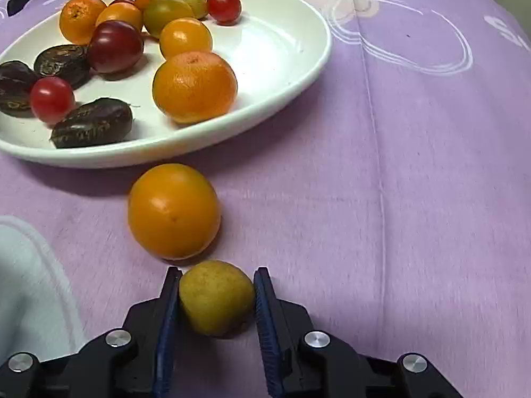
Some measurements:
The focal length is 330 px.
grip width for the small fruit at (x=174, y=205):
3.5 cm
true distance the tomato at (x=52, y=100) to the white plate at (x=277, y=47):
15.5 cm
the tomato at (x=52, y=100) vs the white plate farther:
the white plate
the small fruit at (x=174, y=205) camera range:
11.6 cm
